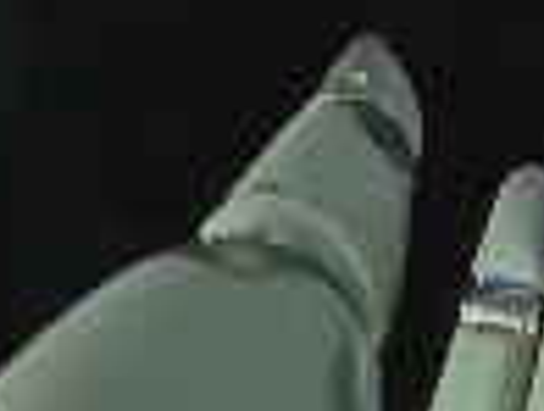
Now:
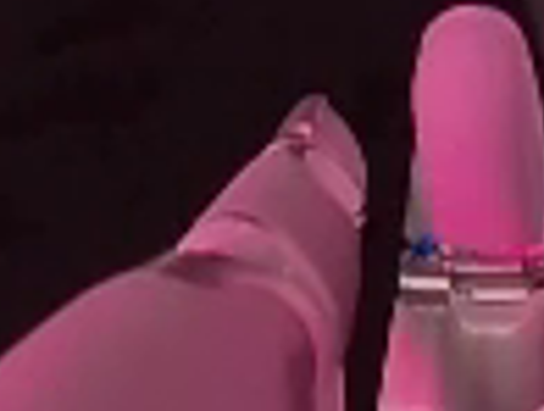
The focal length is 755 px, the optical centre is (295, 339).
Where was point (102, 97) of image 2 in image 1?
out of view
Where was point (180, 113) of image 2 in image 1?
out of view
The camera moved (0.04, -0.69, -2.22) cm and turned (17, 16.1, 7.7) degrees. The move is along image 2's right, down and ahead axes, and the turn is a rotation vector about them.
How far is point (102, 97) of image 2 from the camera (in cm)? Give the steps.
Match in image 1: out of view, so can't triangulate
Depth by eye ~ 76.5 cm
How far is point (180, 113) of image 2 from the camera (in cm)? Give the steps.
Match in image 1: out of view, so can't triangulate
Depth by eye ~ 74.6 cm
